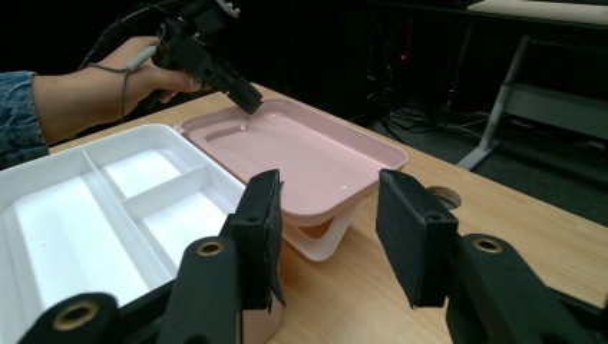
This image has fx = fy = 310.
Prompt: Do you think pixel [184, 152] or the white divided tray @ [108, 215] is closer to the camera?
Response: The white divided tray @ [108, 215].

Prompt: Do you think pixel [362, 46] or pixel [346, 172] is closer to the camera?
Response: Pixel [346, 172].

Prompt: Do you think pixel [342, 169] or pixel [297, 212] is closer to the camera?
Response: Pixel [297, 212].

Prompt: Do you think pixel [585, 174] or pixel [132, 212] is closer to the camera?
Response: Pixel [132, 212].

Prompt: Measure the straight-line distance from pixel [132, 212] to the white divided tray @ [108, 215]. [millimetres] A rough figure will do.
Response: 28 millimeters.

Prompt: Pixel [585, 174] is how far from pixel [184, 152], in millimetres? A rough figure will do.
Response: 1930 millimeters.

